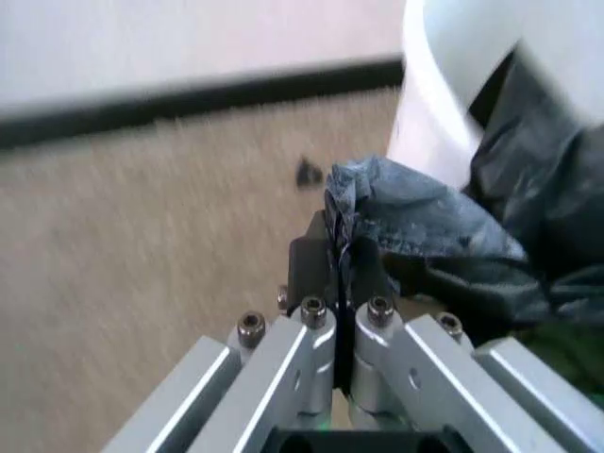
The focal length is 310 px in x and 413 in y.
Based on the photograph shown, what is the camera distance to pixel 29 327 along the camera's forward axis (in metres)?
0.337

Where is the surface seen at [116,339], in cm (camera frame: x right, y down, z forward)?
(-20.8, 9.5, 34.1)

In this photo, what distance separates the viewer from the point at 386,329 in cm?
8.9

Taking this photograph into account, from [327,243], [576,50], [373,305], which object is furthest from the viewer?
[576,50]

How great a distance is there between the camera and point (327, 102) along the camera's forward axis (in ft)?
1.880

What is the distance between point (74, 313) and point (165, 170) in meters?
0.187

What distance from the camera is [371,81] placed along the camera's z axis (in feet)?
1.909

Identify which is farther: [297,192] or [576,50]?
[297,192]

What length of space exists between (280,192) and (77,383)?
30.1 cm

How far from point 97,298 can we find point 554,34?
0.509 metres

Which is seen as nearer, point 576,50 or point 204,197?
point 576,50

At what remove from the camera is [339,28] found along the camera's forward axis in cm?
50.0

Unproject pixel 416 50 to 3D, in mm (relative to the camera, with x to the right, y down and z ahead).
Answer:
(66, -75, 174)

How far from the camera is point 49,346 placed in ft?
1.082

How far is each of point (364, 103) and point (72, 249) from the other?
1.648 feet

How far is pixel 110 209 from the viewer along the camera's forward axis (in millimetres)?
420

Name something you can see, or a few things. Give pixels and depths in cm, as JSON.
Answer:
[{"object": "garbage bag", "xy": [414, 222], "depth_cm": 13.2}]

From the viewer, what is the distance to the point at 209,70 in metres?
0.481
